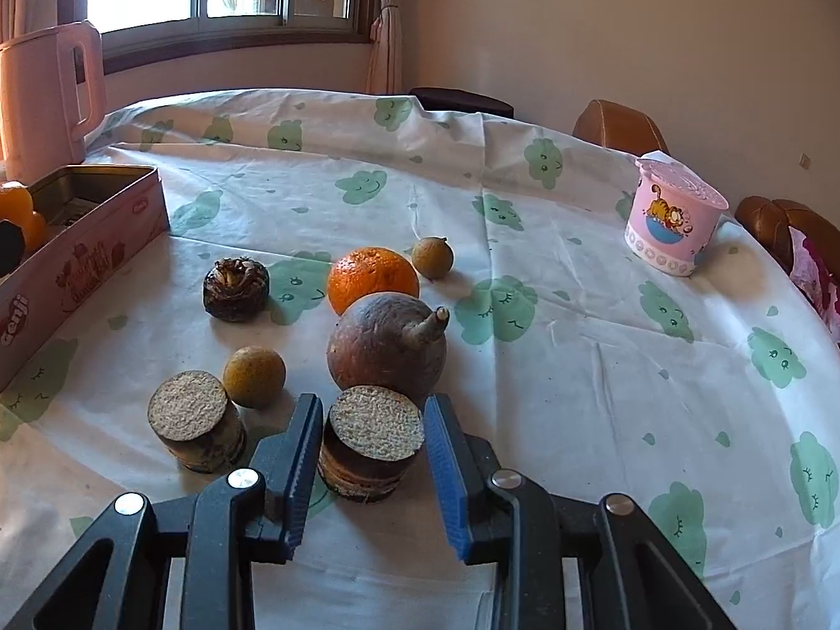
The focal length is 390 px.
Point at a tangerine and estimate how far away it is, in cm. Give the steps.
Position in the image: (371, 269)
Opposite edges: (326, 287), (412, 267)
Size in pixels = sqrt((412 - 326)^2 + (287 - 267)^2) = 88 px
Actual size ≈ 4.4 cm
Distance from the camera = focal length * actual size / size in pixels = 390 * 4.4 / 88 = 19.5 cm
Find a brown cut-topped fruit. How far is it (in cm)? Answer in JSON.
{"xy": [374, 435], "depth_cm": 11.0}
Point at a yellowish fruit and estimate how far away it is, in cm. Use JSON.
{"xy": [255, 372], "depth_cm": 14.7}
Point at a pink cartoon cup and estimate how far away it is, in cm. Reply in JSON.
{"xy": [675, 210], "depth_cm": 24.9}
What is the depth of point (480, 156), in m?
0.369
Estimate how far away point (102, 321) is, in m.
0.184
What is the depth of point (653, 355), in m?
0.197
